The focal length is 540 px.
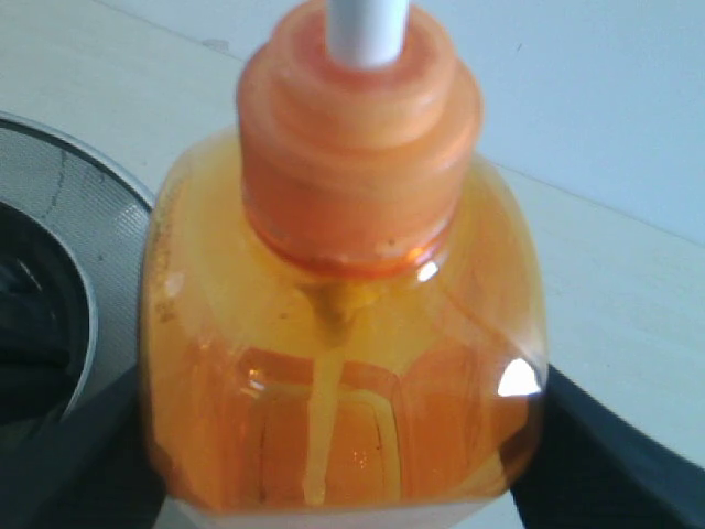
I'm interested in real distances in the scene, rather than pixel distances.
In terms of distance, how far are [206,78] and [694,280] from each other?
421 millimetres

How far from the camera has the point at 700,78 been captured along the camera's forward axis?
1.205ft

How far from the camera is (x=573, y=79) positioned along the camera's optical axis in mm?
390

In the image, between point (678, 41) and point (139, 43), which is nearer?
point (678, 41)

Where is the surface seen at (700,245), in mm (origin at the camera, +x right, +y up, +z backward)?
(304, -4, -479)

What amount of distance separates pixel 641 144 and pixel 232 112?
30.9 centimetres

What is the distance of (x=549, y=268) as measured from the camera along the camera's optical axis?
0.406 meters

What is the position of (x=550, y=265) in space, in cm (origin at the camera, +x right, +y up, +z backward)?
(14.9, -1.8, -40.8)

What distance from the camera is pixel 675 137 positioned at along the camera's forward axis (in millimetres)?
406

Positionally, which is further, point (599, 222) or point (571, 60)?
point (599, 222)

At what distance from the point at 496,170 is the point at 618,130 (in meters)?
0.093

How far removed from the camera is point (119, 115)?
0.365m

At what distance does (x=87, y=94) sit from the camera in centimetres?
36.8

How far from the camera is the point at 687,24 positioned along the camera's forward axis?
1.122 feet

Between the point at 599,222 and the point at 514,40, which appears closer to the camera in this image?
the point at 514,40

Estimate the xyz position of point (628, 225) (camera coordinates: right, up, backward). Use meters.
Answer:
(0.235, 0.013, -0.464)

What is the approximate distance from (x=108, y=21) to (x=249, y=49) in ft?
0.344

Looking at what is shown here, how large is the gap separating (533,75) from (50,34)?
34.6cm

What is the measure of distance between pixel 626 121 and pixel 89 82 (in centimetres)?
38.4

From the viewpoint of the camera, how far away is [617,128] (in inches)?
16.20

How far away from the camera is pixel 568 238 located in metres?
0.432
